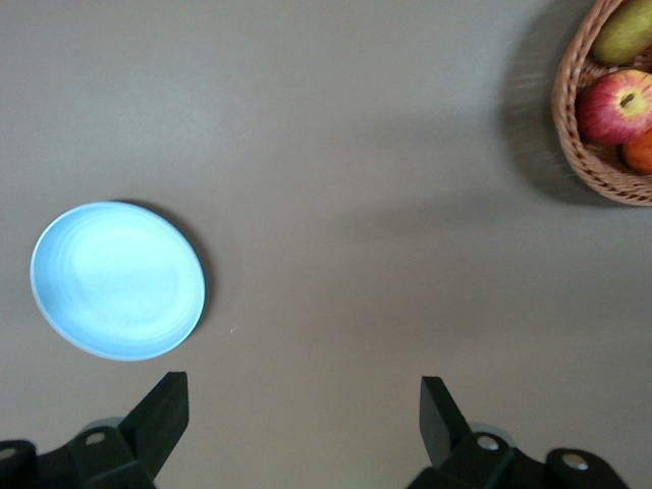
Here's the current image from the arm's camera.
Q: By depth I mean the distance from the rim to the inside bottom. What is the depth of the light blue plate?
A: ~1.9cm
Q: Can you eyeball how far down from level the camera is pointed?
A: ~74 deg
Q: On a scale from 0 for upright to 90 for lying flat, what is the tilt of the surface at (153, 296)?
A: ~88 deg
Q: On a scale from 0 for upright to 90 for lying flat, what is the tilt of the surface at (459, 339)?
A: ~90 deg
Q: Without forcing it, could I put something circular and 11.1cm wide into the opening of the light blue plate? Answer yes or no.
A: yes
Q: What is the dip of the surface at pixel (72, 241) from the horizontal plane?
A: ~20 deg
